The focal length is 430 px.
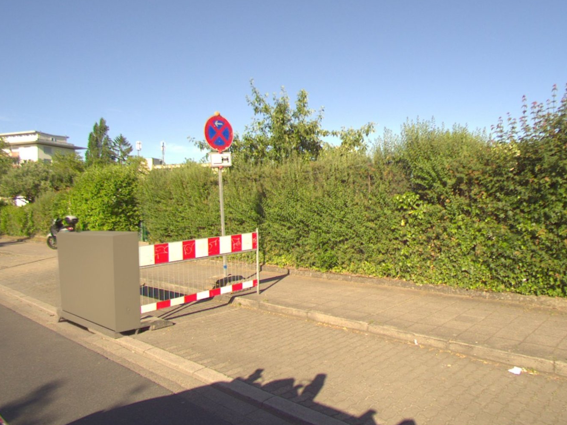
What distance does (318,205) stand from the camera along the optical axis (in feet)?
26.2

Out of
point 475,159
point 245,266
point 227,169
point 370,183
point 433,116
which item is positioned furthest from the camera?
point 227,169

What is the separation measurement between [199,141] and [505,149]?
7.82m

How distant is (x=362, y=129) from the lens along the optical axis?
11.7 metres

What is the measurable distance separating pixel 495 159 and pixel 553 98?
1.22m

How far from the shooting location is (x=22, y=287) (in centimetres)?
906

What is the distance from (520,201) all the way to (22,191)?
3416 centimetres

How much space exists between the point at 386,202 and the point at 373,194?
313 mm

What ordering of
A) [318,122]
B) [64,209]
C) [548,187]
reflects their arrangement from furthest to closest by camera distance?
[64,209] > [318,122] > [548,187]

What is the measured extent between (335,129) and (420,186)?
6.81 metres

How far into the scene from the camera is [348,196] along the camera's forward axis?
25.4 feet

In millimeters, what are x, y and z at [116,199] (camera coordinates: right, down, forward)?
(-6118, -467, 16480)

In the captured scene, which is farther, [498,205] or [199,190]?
[199,190]

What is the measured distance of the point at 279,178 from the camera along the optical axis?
29.7 ft

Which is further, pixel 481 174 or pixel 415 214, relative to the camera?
pixel 415 214

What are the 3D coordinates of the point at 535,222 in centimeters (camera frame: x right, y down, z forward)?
(336, 14, 538)

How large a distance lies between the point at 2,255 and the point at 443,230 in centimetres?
1577

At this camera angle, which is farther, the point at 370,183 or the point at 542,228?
the point at 370,183

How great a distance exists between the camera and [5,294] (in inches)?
341

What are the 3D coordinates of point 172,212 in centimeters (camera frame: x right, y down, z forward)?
(-303, -1, 1214)

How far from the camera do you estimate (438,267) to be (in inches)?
253

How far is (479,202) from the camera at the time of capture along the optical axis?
20.0 ft

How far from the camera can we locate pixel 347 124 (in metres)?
14.4
